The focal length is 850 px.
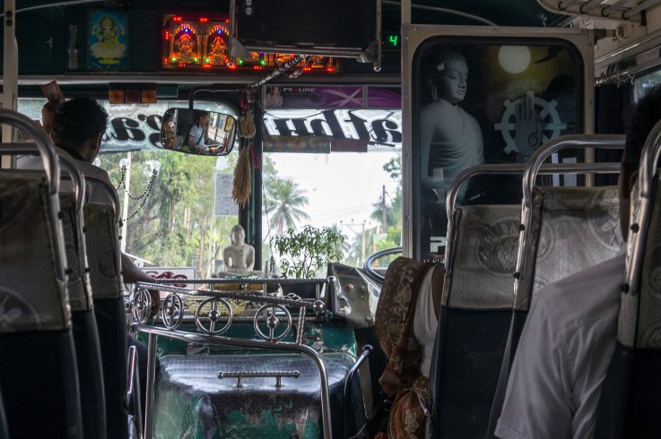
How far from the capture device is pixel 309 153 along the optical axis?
749 centimetres

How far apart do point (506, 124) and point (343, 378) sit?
5.94 ft

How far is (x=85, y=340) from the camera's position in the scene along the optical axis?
7.04ft

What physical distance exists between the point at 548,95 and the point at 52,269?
3.45 metres

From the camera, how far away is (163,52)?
6838mm

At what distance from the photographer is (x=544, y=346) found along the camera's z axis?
4.39 feet

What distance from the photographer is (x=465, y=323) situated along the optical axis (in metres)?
2.49

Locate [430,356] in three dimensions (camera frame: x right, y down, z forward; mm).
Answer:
(348, 478, 2989)

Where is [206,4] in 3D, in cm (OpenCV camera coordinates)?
(-100, -174, 687)

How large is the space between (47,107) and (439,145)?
195 cm

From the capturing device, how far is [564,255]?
214cm

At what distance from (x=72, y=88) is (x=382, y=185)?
9.25 ft

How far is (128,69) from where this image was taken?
6.84 m

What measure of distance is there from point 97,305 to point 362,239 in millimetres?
5218

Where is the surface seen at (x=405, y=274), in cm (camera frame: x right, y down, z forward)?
(26, 19, 300)

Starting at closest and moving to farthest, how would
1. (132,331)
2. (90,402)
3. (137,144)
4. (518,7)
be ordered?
(90,402)
(132,331)
(518,7)
(137,144)

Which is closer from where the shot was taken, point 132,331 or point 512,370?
point 512,370

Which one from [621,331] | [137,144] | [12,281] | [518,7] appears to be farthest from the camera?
[137,144]

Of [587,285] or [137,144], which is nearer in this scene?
[587,285]

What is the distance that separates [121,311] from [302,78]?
463 cm

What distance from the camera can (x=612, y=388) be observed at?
1.24m

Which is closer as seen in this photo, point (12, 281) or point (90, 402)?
point (12, 281)

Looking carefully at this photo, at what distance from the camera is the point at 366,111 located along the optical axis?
24.3 ft
